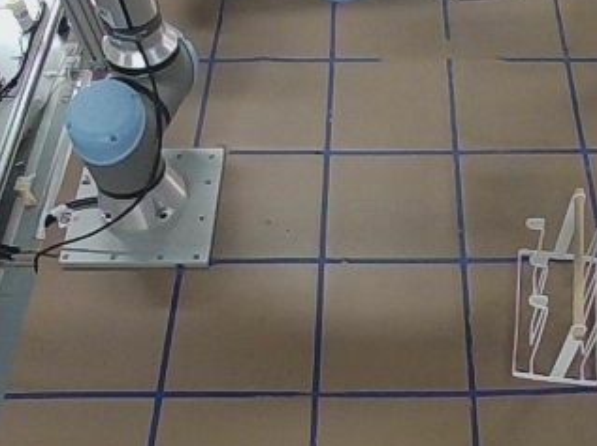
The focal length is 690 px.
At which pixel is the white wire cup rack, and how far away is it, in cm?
(558, 317), 111.8 cm
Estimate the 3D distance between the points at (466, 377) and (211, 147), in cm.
64.2
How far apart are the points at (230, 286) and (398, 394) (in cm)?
33.6
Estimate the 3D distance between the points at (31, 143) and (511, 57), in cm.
168.8
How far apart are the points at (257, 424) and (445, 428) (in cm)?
28.1
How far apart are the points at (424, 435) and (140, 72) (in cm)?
70.1
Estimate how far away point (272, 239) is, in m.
1.203
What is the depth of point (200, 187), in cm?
124.1
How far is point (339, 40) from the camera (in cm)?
144.9
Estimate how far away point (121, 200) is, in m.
1.137
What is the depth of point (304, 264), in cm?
117.8
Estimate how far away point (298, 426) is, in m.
1.037
